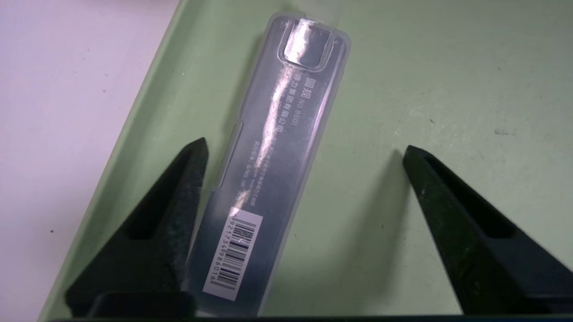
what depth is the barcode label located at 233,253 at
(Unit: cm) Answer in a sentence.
The estimated depth of the barcode label located at 233,253 from the camera is 11.2 cm.

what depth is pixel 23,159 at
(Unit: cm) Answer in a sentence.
The estimated depth of pixel 23,159 from the camera is 13.3 cm.

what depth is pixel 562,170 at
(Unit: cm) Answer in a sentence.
The estimated depth of pixel 562,170 from the camera is 13.1 cm.

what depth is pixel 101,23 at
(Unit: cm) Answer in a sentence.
The estimated depth of pixel 101,23 from the camera is 13.7 cm.

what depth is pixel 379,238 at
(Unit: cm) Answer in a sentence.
The estimated depth of pixel 379,238 from the camera is 12.9 cm.

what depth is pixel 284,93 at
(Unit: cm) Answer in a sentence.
The estimated depth of pixel 284,93 from the camera is 11.6 cm.

